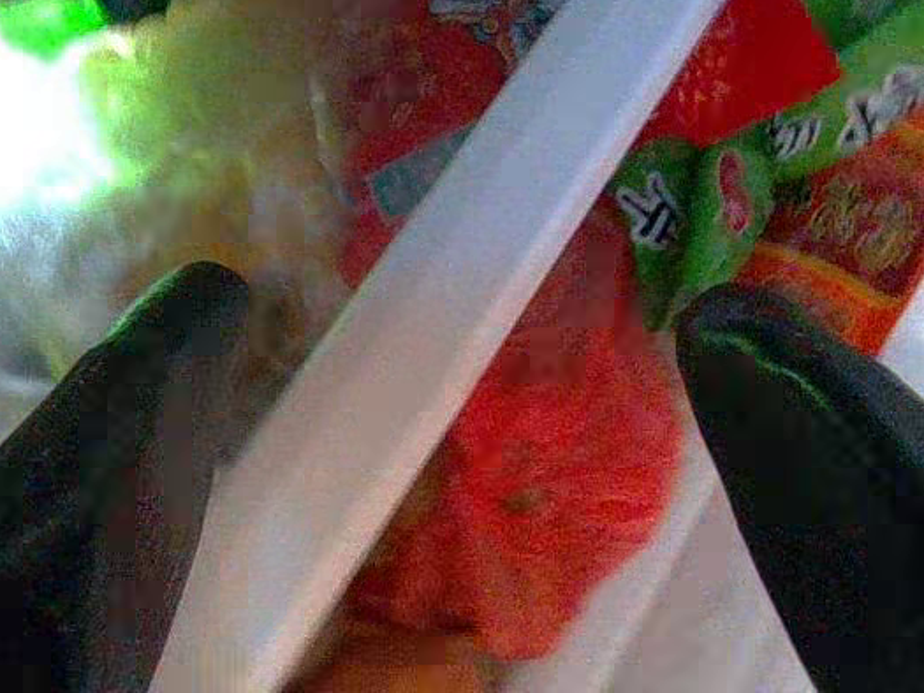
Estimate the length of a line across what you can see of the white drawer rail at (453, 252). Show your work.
Real span ≈ 2.6 cm
Edge pixels: (407, 223), (528, 301)
Span in pixels = √((528 − 407)² + (301 − 223)²) = 144 px
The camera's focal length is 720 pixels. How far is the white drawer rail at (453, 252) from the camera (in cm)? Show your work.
Depth = focal length × real span ÷ span in pixels = 720 × 2.6 ÷ 144 = 13.0 cm
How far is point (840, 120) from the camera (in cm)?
22.9
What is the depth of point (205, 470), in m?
0.089
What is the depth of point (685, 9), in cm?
14.0
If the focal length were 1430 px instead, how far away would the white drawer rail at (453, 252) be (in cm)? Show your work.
Depth = focal length × real span ÷ span in pixels = 1430 × 2.6 ÷ 144 = 25.8 cm
